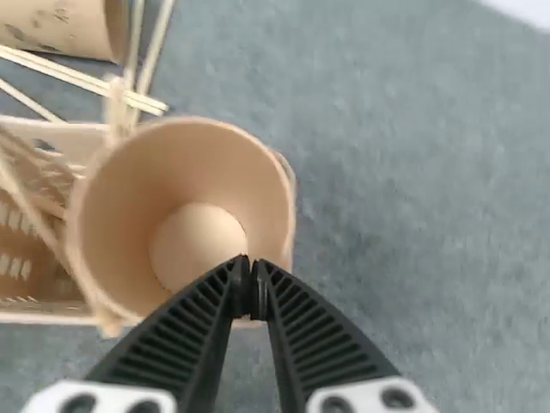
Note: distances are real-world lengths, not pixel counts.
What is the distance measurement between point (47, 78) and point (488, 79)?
16.89 inches

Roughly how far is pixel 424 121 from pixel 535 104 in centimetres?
14.2

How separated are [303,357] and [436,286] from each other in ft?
0.93

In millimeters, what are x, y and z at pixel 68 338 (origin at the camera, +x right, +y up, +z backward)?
(-142, -92, -275)

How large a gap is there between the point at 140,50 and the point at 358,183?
0.746 feet

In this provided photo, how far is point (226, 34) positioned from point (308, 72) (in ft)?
0.28

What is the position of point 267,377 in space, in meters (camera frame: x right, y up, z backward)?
(-0.002, -0.127, -0.292)

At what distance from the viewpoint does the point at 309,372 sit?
85 mm

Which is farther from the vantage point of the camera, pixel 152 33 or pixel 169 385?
pixel 152 33

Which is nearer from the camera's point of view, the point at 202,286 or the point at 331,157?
the point at 202,286

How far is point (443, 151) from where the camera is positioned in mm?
381

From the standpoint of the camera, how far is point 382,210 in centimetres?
34.9

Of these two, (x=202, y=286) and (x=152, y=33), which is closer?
(x=202, y=286)

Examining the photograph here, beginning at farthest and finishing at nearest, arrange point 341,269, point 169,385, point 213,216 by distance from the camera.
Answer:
point 341,269 → point 213,216 → point 169,385

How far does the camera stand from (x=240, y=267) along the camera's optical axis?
0.13m

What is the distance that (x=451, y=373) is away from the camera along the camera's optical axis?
320 millimetres

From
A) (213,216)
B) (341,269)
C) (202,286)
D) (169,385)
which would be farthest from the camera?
(341,269)

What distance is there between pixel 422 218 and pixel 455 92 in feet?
0.49

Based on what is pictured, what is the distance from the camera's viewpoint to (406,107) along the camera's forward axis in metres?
0.39

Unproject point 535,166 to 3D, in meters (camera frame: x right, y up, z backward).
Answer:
(0.269, 0.041, -0.398)

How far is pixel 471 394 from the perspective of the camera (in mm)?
318

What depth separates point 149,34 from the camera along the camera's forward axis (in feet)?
1.16

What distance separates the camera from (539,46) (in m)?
0.45
